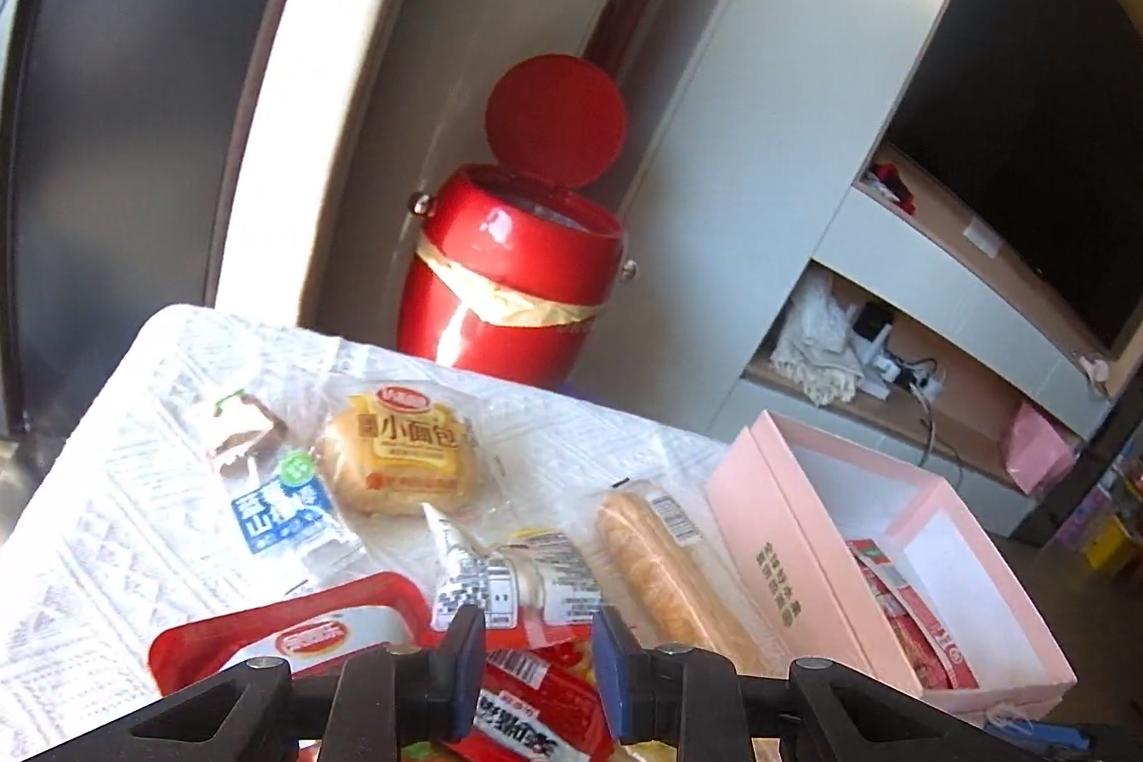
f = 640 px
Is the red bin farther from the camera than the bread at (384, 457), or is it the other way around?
the red bin
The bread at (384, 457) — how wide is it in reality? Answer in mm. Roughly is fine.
about 68 millimetres
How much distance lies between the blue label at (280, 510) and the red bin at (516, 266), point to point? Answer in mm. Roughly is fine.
about 505 millimetres
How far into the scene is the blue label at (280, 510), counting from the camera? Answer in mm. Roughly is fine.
about 230 millimetres
